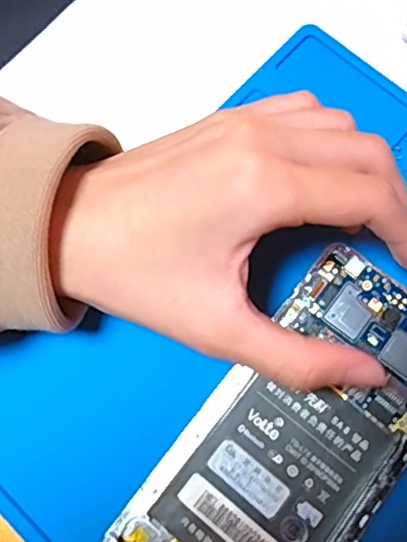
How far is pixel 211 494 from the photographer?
8.46 inches

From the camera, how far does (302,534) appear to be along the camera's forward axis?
20.7cm

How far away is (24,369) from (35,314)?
0.04 metres

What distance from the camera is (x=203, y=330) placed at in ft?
0.61

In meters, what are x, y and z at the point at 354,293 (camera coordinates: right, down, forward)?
(0.058, 0.009, 0.218)

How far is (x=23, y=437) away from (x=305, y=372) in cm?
11.8

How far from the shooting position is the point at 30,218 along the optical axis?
0.19m

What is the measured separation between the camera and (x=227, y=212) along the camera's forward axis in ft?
0.56

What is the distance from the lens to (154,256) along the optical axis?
0.19 meters

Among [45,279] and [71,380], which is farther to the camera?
[71,380]

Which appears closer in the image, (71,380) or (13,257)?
(13,257)

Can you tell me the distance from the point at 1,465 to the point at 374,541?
14.0 centimetres

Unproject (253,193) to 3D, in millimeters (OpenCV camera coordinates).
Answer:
(15, -23, 168)

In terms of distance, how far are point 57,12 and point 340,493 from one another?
0.24 metres

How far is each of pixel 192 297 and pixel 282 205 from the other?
0.136 ft

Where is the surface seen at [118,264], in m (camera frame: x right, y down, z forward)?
(-0.026, -0.002, 0.192)

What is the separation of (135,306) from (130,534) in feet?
0.27

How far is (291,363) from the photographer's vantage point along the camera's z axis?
181mm

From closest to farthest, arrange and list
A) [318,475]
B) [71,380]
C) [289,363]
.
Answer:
[289,363]
[318,475]
[71,380]

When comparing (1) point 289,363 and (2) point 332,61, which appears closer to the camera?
(1) point 289,363

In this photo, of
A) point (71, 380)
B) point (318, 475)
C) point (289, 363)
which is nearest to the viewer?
point (289, 363)

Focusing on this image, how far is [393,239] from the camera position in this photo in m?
0.19

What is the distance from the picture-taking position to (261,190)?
16.7 centimetres
